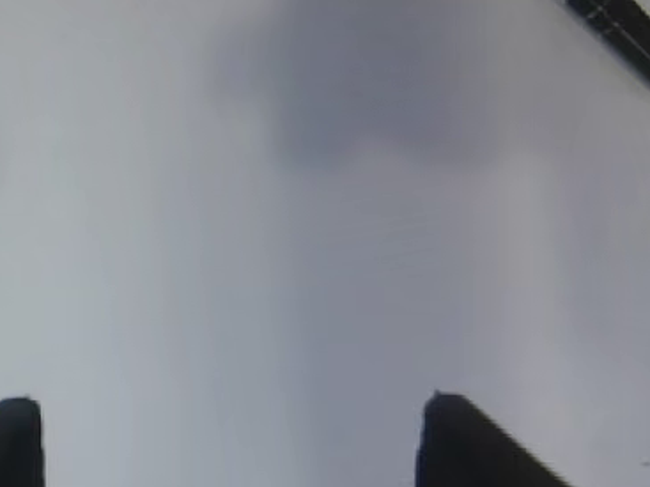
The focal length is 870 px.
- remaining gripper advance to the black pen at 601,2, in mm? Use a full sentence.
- The gripper's remaining advance to be level with the black pen at 601,2 is 194 millimeters.
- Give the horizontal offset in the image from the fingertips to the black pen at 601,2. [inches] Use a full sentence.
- Compared with the fingertips, the black pen at 601,2 sits off to the side by 4.8 inches right.
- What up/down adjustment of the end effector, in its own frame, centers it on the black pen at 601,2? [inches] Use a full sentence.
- The gripper's vertical error to the black pen at 601,2, expressed in its own frame, is 1.5 inches up.
